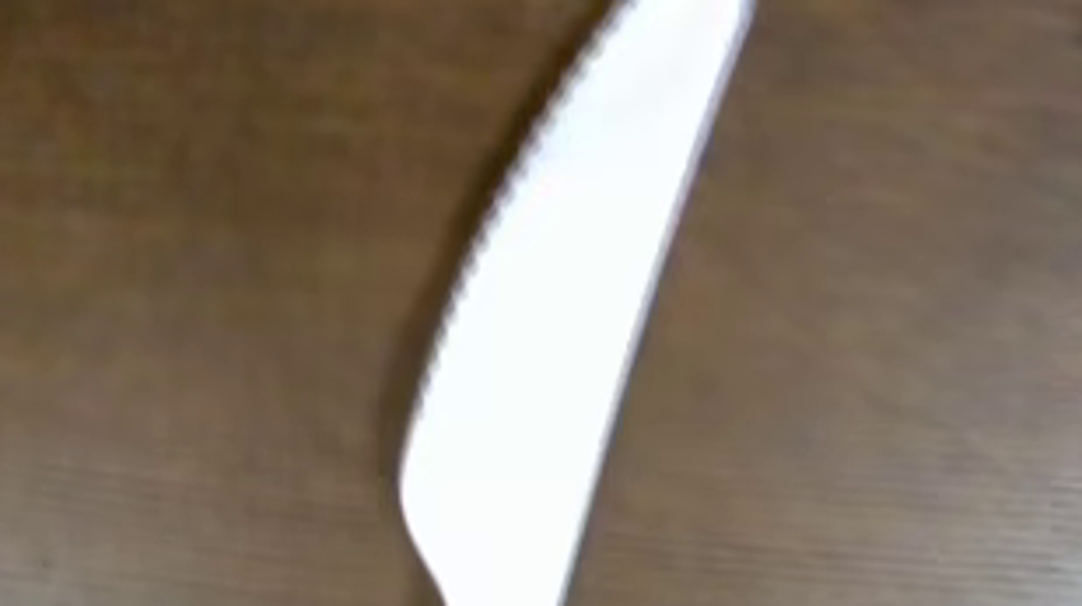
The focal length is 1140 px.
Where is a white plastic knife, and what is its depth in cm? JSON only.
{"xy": [569, 253], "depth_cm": 12.9}
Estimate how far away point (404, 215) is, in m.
0.132
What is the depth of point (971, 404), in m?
0.133
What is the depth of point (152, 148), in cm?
13.2
